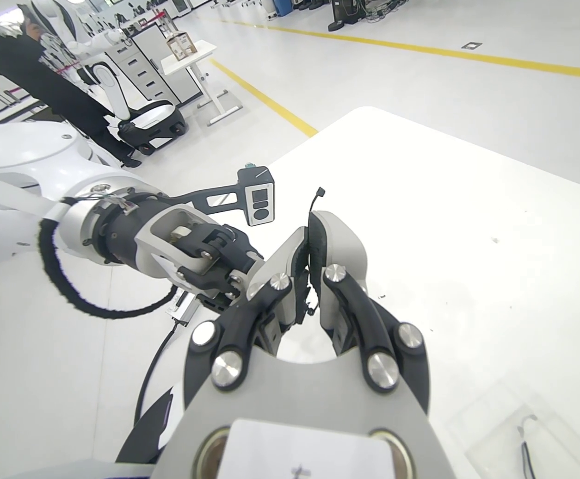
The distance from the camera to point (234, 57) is 367 centimeters.
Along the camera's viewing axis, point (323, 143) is 59 centimeters out.
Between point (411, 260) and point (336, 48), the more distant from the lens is point (336, 48).
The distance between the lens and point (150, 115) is 249 centimeters.
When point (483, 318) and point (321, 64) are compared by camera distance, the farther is point (321, 64).
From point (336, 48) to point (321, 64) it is 40 centimeters.
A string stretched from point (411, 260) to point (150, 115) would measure 321 centimeters.
